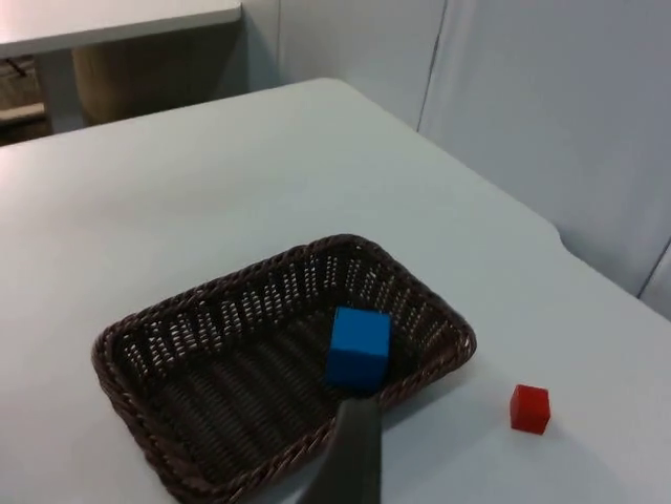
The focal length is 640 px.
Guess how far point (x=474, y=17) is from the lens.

82.4 centimetres

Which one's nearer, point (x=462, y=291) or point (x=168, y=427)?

point (x=168, y=427)

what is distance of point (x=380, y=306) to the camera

64.7 centimetres

